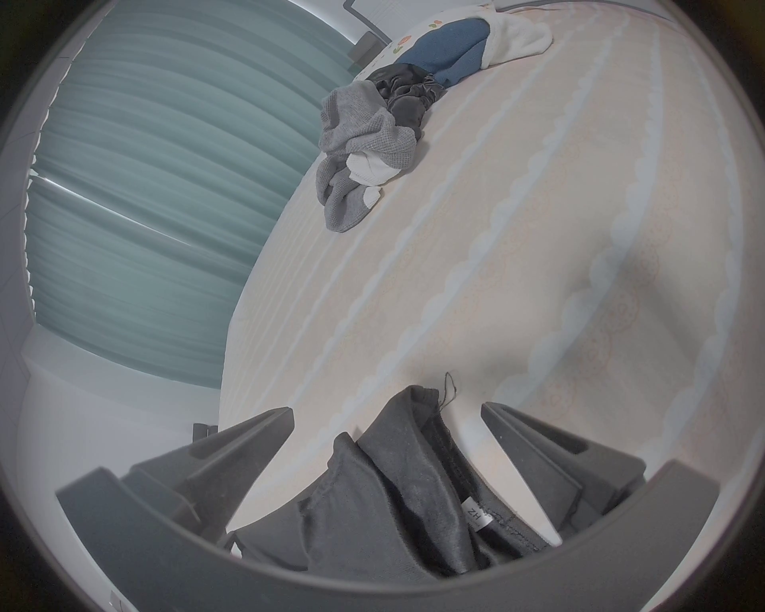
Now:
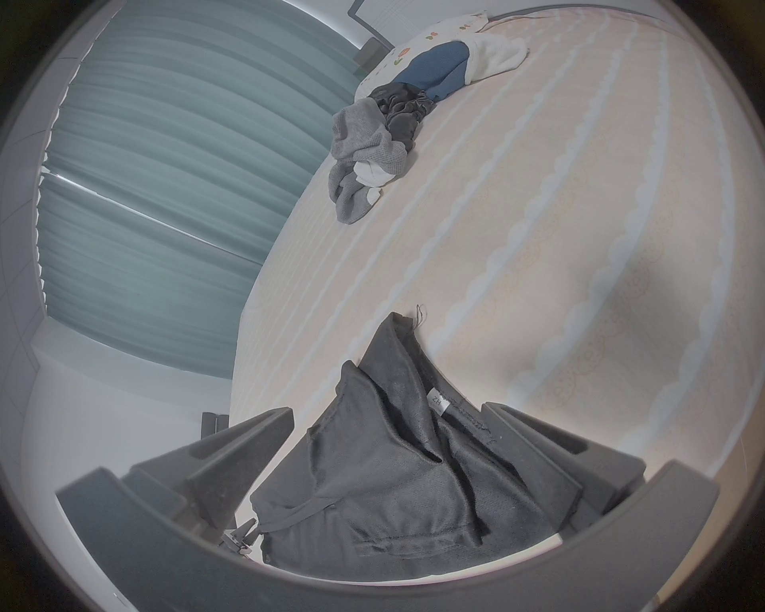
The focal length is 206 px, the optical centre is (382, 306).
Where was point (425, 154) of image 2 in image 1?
[439, 144]
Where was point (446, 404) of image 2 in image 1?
[488, 520]
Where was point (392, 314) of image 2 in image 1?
[410, 389]
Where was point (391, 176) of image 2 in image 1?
[395, 171]
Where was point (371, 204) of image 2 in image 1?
[368, 208]
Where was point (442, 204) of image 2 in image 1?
[476, 211]
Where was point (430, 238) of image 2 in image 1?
[460, 262]
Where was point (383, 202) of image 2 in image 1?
[384, 205]
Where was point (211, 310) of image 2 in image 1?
[200, 318]
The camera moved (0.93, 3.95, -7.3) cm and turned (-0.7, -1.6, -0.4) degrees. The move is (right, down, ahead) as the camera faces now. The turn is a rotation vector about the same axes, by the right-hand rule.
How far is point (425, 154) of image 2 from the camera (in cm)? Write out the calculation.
Same point in image 1: (439, 144)
Lens distortion: too large to triangulate
Estimated depth: about 27.1 cm
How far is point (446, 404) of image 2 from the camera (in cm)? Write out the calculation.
Same point in image 1: (488, 520)
Lens distortion: too large to triangulate
Estimated depth: about 14.5 cm
